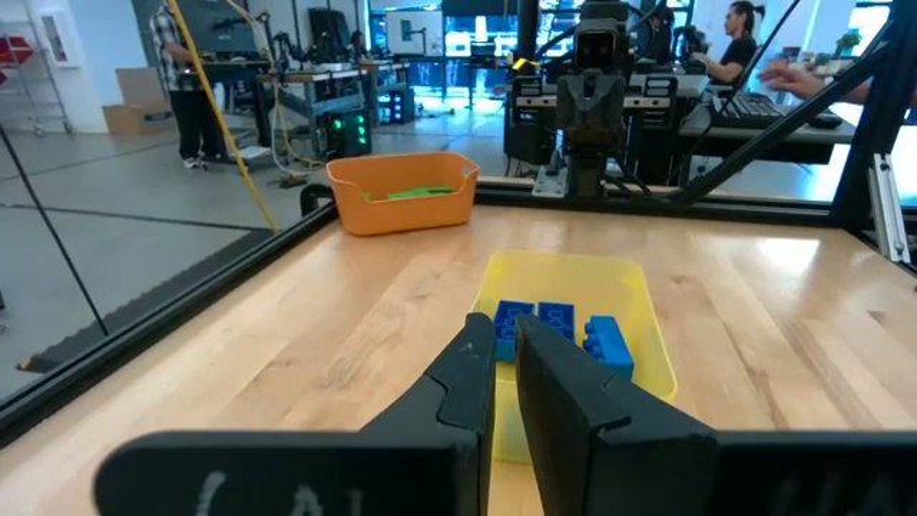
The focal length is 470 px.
1. If the blue block at column 606, row 346 were pushed to the left in the image, would it end up nearer the photo's centre?
A. yes
B. no
A
2. Tapping the blue block at column 606, row 346 on its left edge sends it which way, away from the centre or toward the centre of the image?
A. away from the centre
B. toward the centre
A
